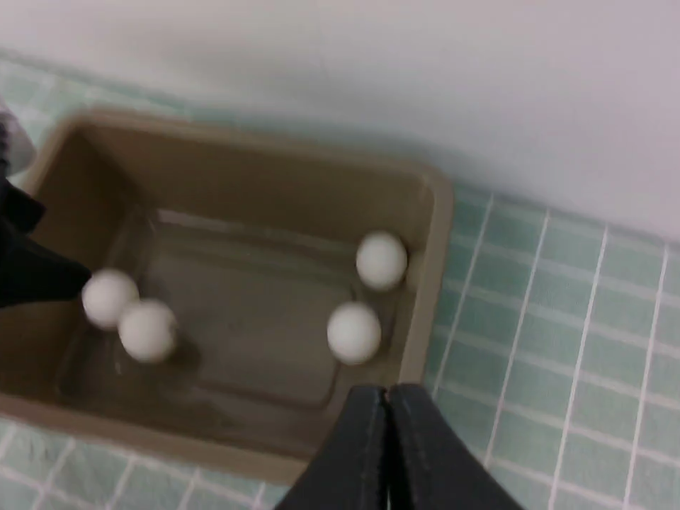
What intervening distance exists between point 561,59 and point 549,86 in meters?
0.03

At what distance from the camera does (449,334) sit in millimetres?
500

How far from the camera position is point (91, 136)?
50.2cm

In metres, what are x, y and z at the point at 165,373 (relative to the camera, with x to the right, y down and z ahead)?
(-0.136, 0.093, 0.506)

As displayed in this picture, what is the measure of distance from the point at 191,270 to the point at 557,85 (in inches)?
12.67

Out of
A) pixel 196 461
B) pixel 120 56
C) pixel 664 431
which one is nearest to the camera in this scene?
pixel 196 461

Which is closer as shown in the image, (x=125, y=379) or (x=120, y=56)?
(x=125, y=379)

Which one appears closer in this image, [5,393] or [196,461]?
[196,461]

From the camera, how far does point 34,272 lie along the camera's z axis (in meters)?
0.36

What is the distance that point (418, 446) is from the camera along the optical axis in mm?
90

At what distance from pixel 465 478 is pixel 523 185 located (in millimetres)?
483

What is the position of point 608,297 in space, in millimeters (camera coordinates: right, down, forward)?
(212, 33, 502)

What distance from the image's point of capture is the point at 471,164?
53.7cm

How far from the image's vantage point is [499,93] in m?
0.46

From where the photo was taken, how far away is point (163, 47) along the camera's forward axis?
0.56 m

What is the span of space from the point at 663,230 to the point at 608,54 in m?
0.19

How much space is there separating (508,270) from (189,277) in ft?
0.87

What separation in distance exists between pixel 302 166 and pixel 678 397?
323mm

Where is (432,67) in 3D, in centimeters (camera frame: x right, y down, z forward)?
(6.6, -13.3, 45.8)

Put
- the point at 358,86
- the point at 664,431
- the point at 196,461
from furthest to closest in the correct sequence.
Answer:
the point at 358,86
the point at 664,431
the point at 196,461

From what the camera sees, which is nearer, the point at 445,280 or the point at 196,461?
the point at 196,461

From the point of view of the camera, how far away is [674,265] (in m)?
0.51

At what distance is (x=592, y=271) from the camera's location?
1.684 feet
